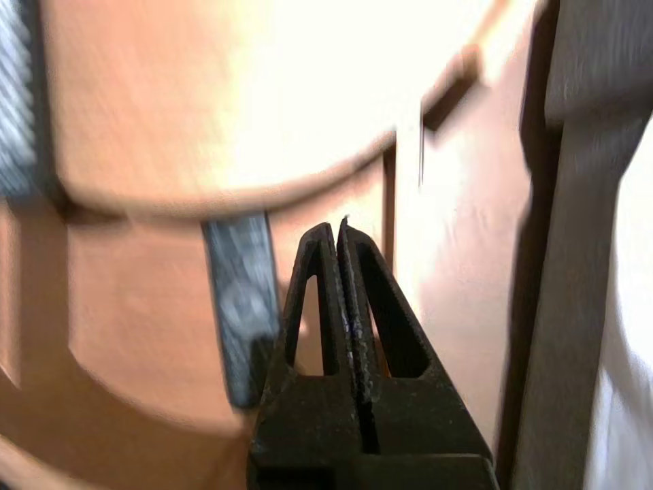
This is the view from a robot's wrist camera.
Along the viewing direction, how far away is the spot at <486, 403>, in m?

0.750 metres

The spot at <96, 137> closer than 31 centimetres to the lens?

Yes

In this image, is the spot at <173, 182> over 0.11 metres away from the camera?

Yes

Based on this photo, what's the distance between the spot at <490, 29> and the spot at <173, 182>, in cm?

17.5 centimetres

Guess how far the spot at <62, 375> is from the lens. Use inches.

12.5 inches

